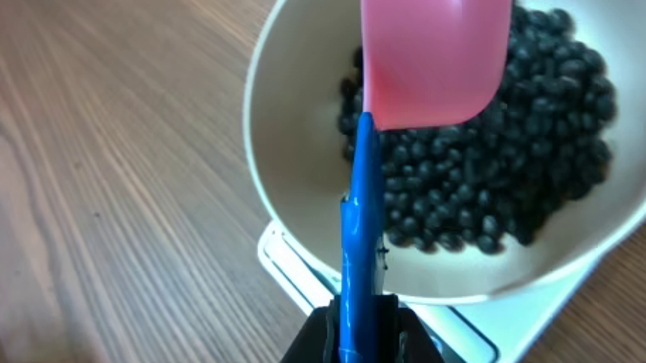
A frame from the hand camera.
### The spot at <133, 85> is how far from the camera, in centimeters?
42.2 centimeters

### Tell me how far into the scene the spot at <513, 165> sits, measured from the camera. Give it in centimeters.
18.6 centimeters

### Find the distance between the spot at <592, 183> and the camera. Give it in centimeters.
17.5 centimeters

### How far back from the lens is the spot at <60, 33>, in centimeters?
51.1 centimeters

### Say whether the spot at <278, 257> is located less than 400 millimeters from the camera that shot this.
yes

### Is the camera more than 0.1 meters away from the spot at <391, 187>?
yes

